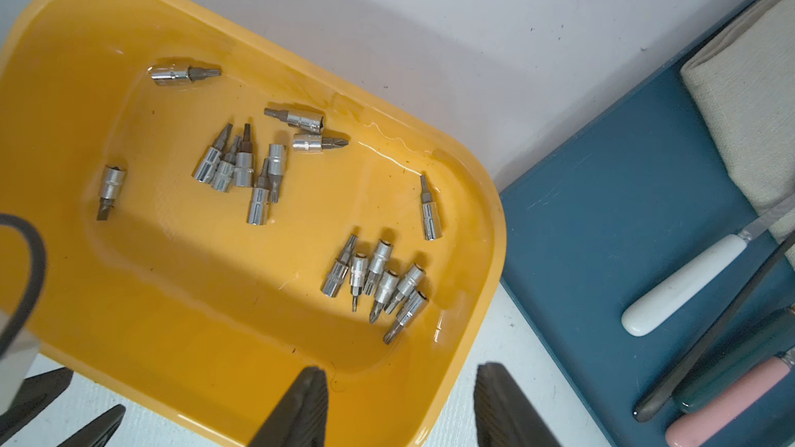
Swinging the camera left or right would put the blue tray at (631, 196) closer to the centre of view. Which is it?
Right
Should the camera pan left to bring the blue tray at (631, 196) to the centre of the shot?
No
